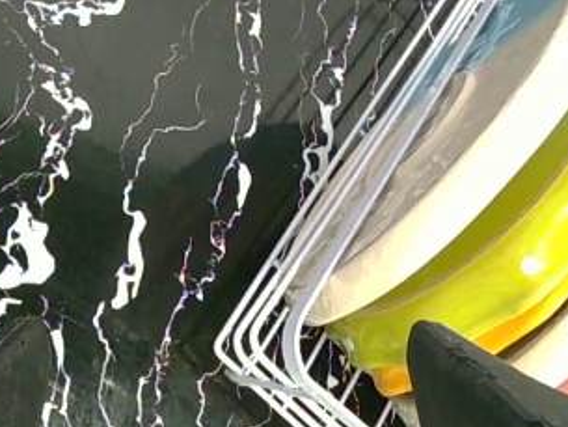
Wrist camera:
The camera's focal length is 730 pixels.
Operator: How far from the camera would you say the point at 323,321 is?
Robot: The depth is 30.6 centimeters.
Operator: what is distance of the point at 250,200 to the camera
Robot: 42.0 centimeters from the camera.
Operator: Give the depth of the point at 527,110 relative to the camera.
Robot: 25.2 centimeters or so.
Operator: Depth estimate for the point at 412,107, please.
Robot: It's about 38.1 centimeters away.
